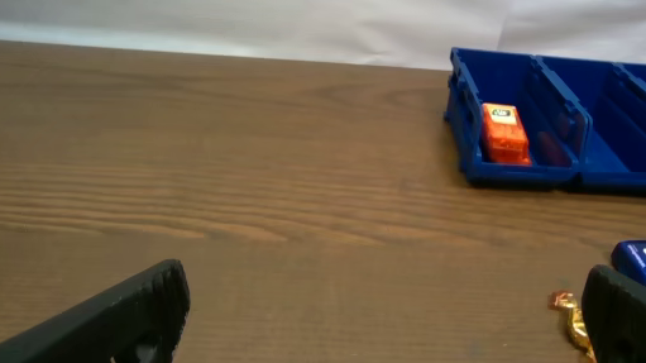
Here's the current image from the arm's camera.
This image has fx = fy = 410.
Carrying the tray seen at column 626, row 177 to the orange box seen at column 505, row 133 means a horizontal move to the left in the frame.
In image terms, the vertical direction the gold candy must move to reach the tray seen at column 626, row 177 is up.
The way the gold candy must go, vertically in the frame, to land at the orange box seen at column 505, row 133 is up.
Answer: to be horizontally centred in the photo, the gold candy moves left.
